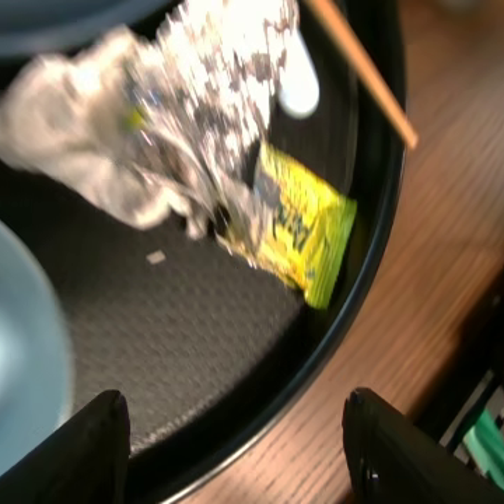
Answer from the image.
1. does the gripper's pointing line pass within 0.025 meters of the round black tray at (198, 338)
No
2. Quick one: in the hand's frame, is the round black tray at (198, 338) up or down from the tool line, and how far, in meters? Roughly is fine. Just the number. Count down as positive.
0.05
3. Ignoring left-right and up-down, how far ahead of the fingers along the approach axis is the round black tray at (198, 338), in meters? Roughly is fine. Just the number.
0.09
